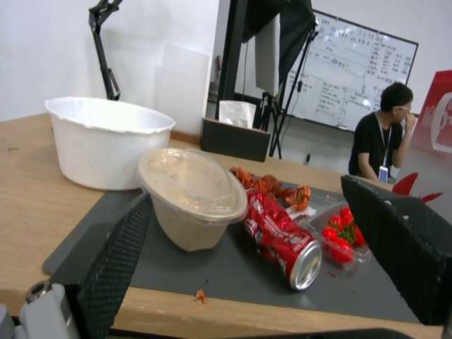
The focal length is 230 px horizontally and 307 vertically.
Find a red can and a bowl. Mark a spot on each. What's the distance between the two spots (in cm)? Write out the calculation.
Red can: at (285, 243), depth ~ 28.8 cm
Bowl: at (198, 198), depth ~ 27.8 cm
Offset in the image plane ~ 11.6 cm
Depth offset = 28.8 - 27.8 = 1.0 cm
Distance = sqrt(offset in the image plane**2 + depth offset**2) = sqrt(11.6**2 + 1.0**2) = 11.6 cm
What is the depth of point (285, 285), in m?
0.294
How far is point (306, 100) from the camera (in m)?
2.658
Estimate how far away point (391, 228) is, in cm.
8.6
